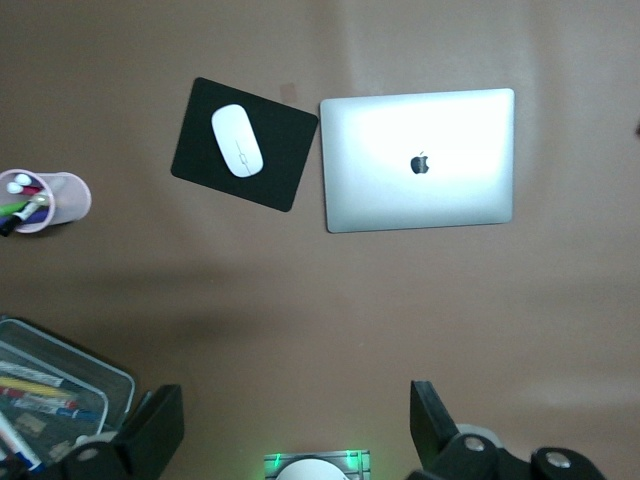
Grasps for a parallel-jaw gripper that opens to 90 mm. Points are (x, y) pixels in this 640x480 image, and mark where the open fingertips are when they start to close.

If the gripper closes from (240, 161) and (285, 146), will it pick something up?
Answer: No

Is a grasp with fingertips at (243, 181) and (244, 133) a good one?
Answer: No

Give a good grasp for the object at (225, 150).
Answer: [[217, 150], [261, 133]]

